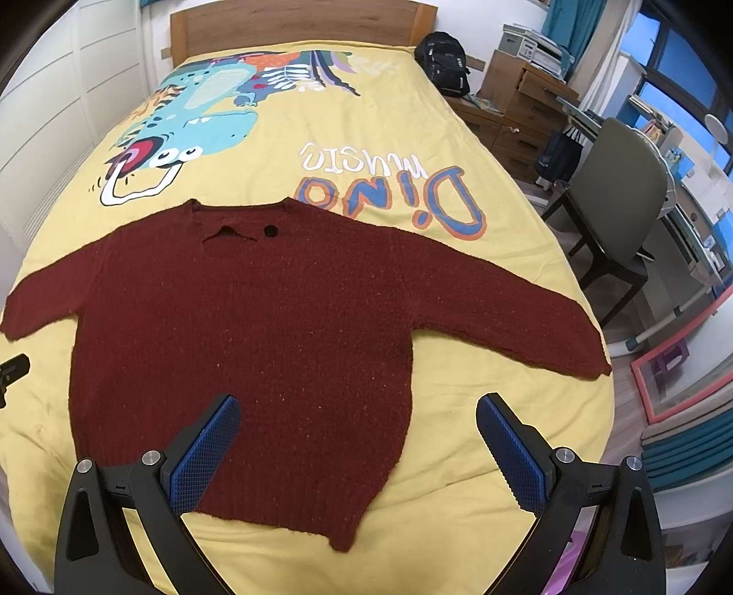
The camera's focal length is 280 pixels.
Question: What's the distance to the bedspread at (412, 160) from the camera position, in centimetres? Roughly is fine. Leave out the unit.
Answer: 58

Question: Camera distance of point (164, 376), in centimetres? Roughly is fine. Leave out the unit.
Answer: 28

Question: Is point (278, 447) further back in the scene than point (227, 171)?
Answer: no

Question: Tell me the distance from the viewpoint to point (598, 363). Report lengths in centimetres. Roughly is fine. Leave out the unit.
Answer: 37

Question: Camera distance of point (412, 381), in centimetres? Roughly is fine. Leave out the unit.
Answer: 33

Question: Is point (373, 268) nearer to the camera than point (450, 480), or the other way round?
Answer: point (450, 480)

